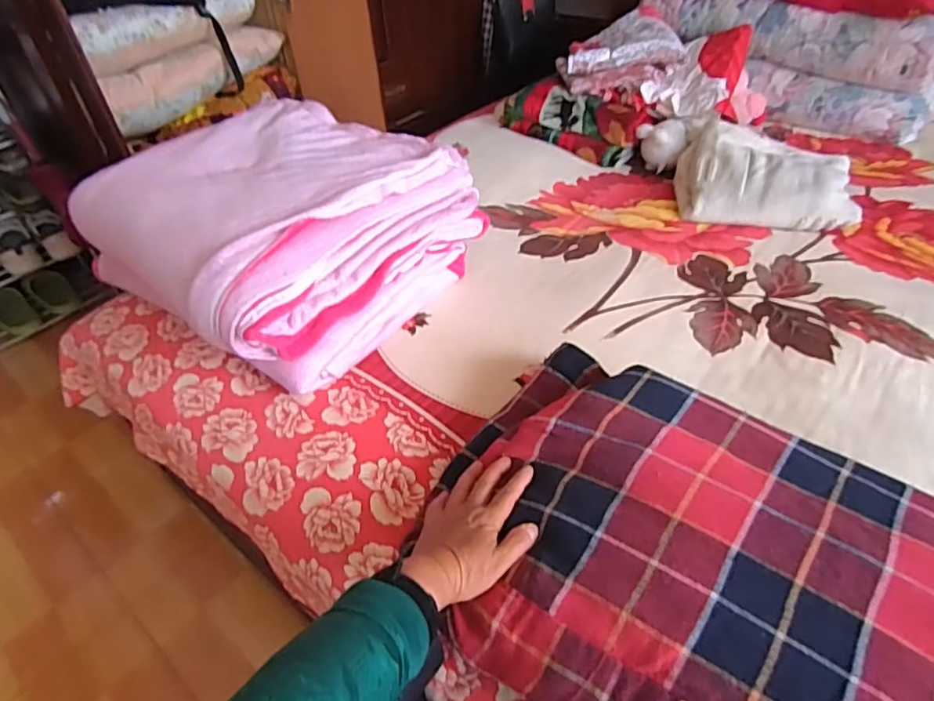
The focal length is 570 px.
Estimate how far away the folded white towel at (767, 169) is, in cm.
113.2
